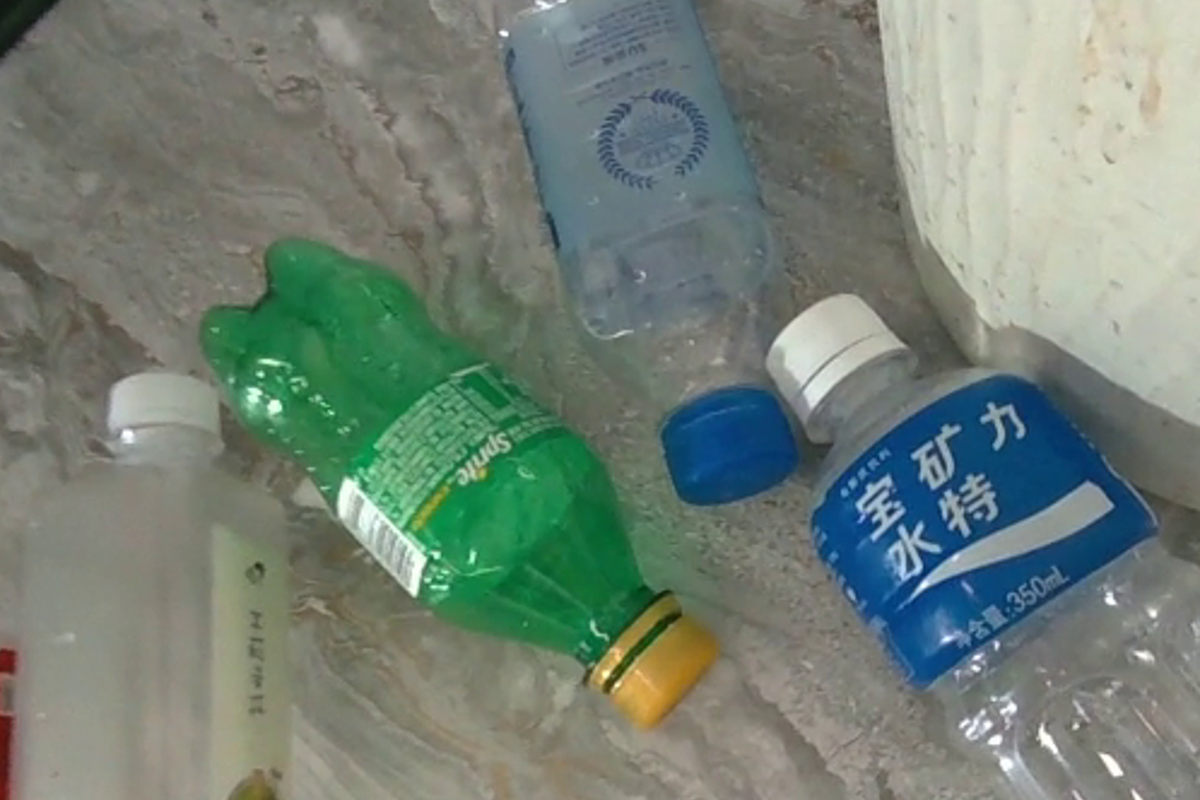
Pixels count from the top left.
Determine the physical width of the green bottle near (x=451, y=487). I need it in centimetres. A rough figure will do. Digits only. 6
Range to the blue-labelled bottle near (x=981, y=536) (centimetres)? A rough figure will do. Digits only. 18
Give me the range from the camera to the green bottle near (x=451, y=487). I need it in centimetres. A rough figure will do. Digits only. 22
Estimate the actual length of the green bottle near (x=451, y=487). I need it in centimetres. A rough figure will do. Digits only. 16
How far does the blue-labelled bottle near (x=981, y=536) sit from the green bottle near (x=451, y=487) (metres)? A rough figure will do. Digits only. 0.12
